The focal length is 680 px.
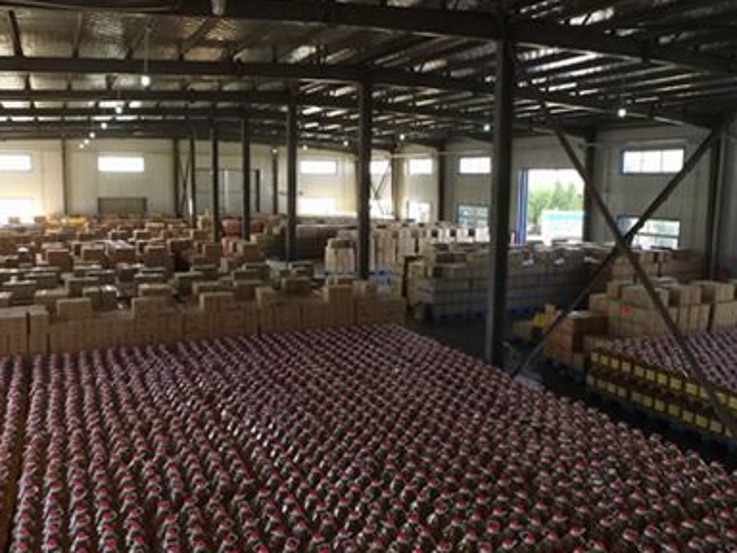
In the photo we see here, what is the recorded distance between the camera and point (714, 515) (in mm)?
4297

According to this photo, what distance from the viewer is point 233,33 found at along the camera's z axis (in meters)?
10.5

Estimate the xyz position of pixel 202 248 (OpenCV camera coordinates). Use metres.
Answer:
(-4.58, -0.76, 18.36)

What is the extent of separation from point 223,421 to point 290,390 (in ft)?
3.18

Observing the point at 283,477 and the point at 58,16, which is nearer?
the point at 283,477

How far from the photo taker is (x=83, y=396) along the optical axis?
6.16 meters

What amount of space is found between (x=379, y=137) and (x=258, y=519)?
87.1 feet

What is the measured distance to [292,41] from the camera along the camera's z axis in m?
11.1

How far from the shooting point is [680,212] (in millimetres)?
20439

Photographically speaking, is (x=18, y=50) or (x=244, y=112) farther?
(x=244, y=112)

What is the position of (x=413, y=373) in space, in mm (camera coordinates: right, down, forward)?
(465, 1023, 7203)

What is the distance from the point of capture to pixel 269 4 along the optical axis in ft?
24.7

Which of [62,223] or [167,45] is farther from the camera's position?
[62,223]

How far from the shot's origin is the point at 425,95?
18476 mm

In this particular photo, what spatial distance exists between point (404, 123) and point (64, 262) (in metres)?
13.6

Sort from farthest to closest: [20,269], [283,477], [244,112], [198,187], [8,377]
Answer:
[198,187]
[244,112]
[20,269]
[8,377]
[283,477]

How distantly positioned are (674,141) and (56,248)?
17230mm

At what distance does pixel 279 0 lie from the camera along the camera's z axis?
24.8 ft

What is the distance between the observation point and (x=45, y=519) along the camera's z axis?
3737 millimetres

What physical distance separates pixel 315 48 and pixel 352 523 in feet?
34.2

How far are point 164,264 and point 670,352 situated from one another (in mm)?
11809

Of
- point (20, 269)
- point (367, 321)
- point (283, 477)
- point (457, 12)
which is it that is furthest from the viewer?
point (20, 269)

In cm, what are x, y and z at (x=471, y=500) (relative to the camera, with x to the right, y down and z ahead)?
(63, 138, 425)
